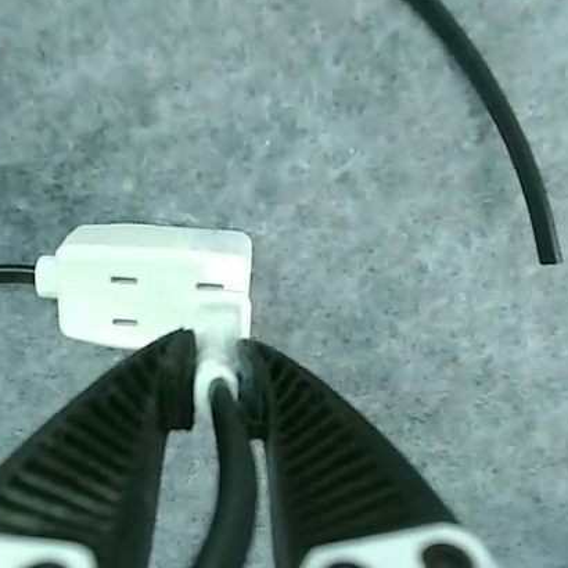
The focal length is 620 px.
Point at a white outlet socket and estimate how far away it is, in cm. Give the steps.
Location: (155, 283)
Opposite edges: (35, 286), (250, 286)
Size in pixels = 250 - 35 = 215 px
Real size ≈ 5.6 cm
Distance from the camera = focal length · real size / size in pixels = 620 · 5.6 / 215 = 16.1 cm
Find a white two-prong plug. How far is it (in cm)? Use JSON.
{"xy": [215, 342], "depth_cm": 13.2}
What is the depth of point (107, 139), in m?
0.156
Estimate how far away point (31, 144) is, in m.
0.158
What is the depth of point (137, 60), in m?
0.149
